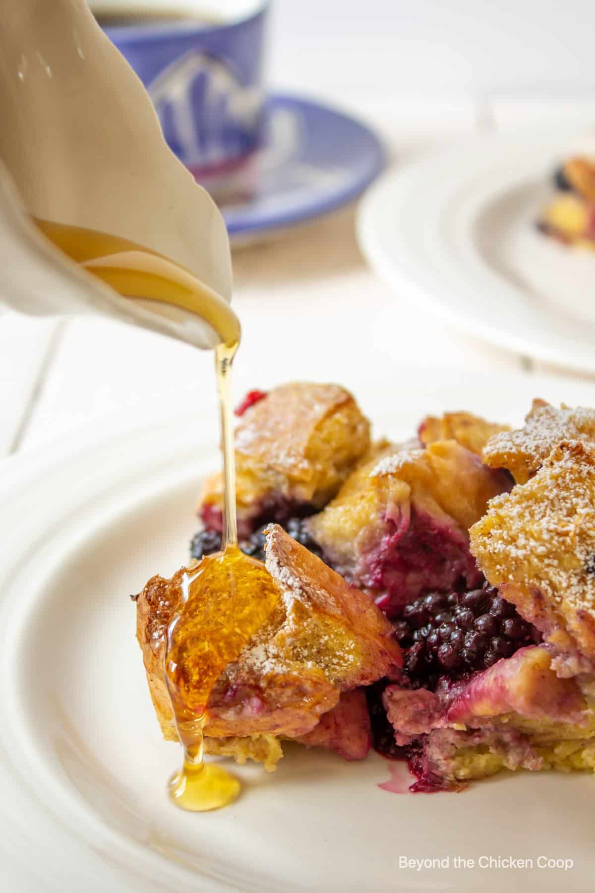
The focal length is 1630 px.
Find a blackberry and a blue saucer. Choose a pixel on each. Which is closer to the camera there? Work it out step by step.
Blackberry: at (458, 634), depth ≈ 31.0 cm
Blue saucer: at (306, 167), depth ≈ 59.2 cm
Depths: 31.0 < 59.2
Answer: blackberry
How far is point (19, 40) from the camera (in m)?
0.27
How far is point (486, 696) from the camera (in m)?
0.30
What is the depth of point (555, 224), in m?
0.58
